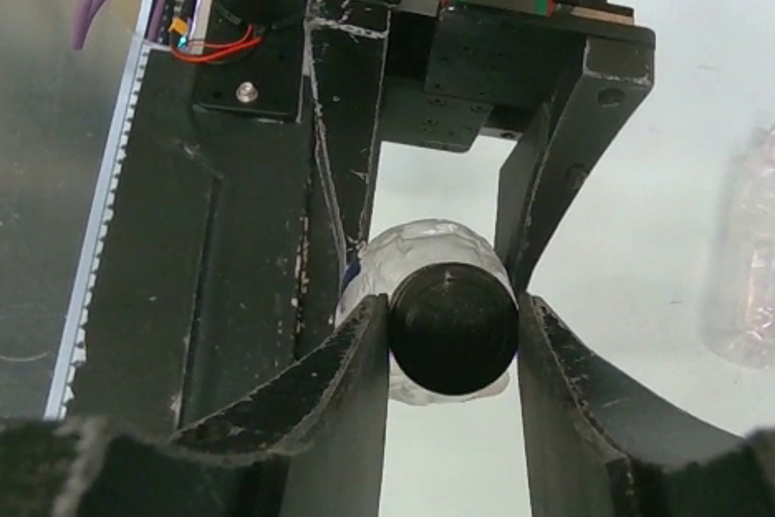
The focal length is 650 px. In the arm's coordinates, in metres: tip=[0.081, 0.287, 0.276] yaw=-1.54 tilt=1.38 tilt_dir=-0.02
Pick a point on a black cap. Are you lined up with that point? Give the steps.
Black cap: at (452, 327)
Where the gripper would land, going straight down: (454, 307)
Error right in the image ≈ -0.002 m
Error up in the image ≈ -0.007 m
Image right, in the arm's axes = (cos(yaw), sin(yaw)) = (cos(-1.54), sin(-1.54)) = (0.031, -1.000)
Image up, in the arm's axes = (-sin(yaw), cos(yaw)) = (1.000, 0.031)
Move = error right × image right + error up × image up = -0.002 × (0.031, -1.000) + (-0.007) × (1.000, 0.031) = (-0.007, 0.002) m
Target = tip + move = (0.081, 0.287) + (-0.007, 0.002) = (0.074, 0.289) m
Distance to move = √((-0.007)² + 0.002²) = 0.007 m
Lined up (within 0.02 m)? 0.007 < 0.02, so yes
